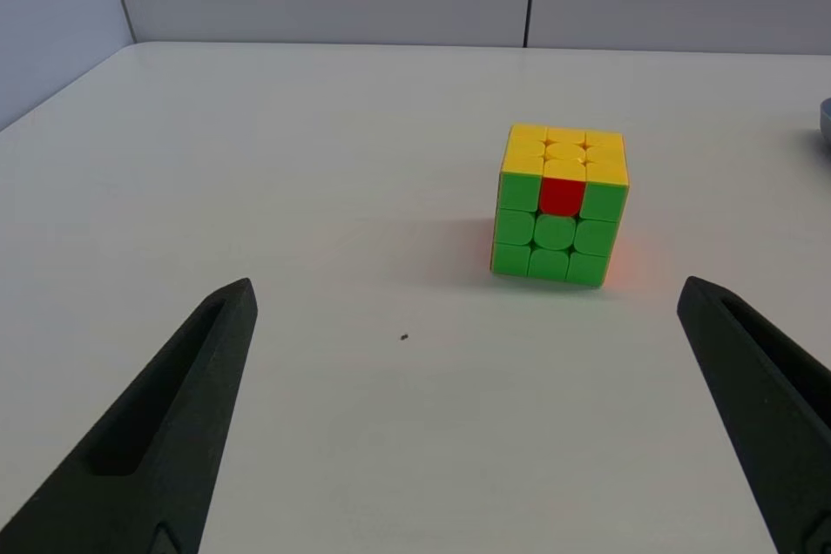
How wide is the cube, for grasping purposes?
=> 56 millimeters.
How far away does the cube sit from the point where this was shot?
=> 245 millimeters.
